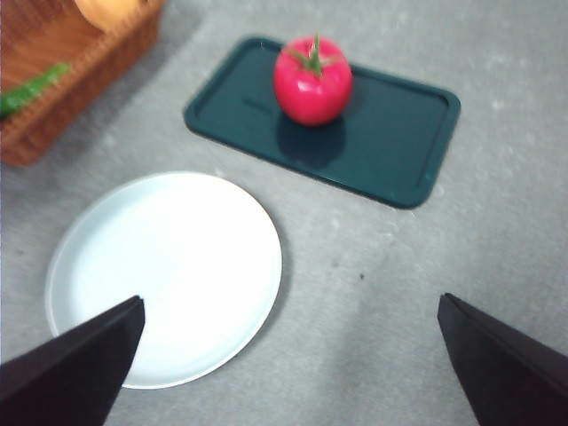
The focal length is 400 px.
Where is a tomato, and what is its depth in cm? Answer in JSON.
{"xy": [312, 80], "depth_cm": 36.8}
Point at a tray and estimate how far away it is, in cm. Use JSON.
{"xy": [399, 133], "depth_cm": 41.4}
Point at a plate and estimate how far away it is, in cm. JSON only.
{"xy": [169, 276], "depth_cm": 33.7}
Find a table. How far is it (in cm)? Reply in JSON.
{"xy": [373, 284], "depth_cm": 33.4}
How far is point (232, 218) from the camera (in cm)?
36.1
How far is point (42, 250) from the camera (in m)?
0.356
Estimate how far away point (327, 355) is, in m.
0.305
